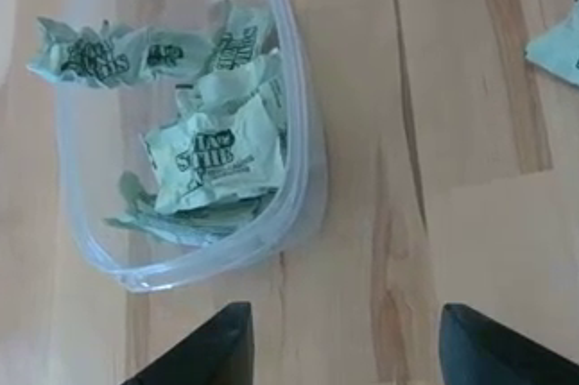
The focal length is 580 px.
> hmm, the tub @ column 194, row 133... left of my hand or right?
Left.
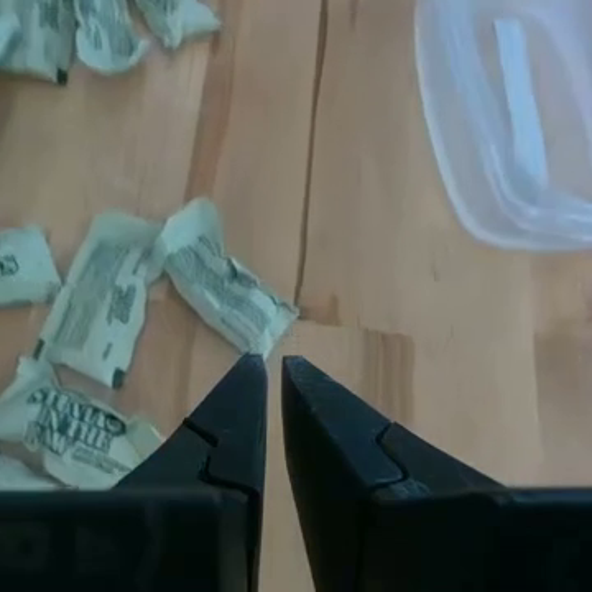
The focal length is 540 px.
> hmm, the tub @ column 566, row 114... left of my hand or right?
Right.
